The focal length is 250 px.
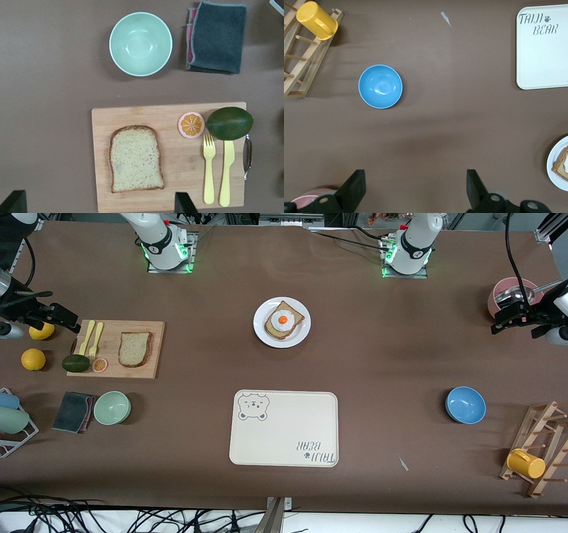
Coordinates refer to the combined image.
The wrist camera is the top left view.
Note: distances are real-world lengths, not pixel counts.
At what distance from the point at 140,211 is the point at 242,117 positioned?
303 mm

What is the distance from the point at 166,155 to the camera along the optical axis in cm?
55.5

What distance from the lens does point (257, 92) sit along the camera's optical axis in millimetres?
566

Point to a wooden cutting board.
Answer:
(170,200)

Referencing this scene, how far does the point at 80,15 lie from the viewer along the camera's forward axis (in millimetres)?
514

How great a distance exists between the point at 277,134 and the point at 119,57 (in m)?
0.39

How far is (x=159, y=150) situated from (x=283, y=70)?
1.034 ft

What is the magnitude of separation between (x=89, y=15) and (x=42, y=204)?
1.425ft

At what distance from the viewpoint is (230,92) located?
0.56m

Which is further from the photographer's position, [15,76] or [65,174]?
[65,174]

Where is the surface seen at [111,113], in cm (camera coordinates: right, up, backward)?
(-6.5, -1.5, -53.5)

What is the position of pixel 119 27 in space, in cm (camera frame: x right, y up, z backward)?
(-4.4, 15.2, -48.3)

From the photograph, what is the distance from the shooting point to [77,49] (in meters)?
0.52

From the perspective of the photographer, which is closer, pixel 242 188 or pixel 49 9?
pixel 49 9

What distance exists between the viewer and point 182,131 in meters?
0.55

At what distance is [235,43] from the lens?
531 mm

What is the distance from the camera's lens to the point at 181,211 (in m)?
0.13
